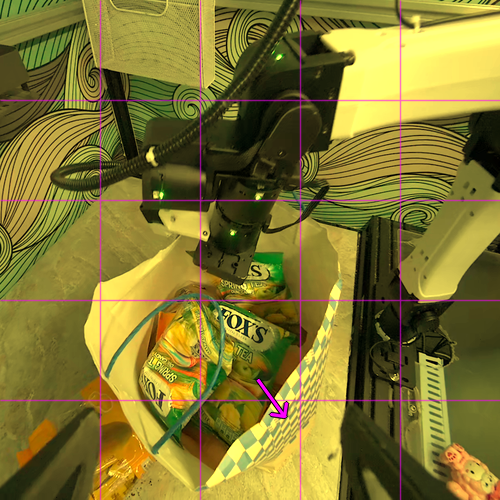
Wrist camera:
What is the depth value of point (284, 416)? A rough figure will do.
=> 0.25m
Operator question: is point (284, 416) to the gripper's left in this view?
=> No
